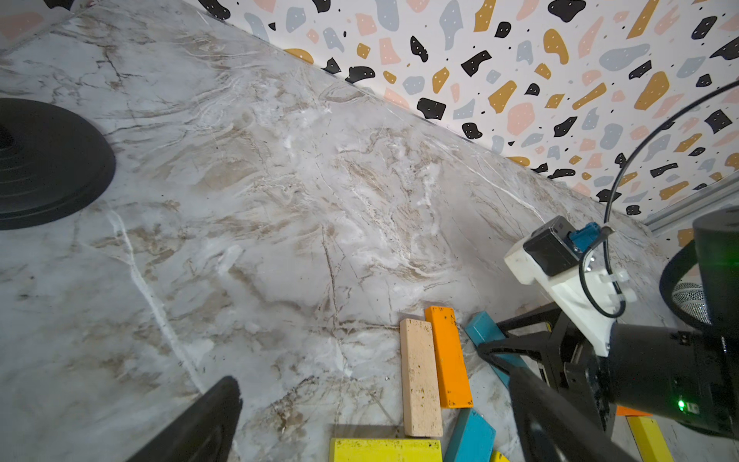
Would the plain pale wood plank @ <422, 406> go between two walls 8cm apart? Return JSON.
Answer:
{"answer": true}
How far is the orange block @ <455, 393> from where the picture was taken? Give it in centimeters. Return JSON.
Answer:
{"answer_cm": 23.6}
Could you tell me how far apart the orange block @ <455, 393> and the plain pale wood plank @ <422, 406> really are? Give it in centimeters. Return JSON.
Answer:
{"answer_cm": 3.8}
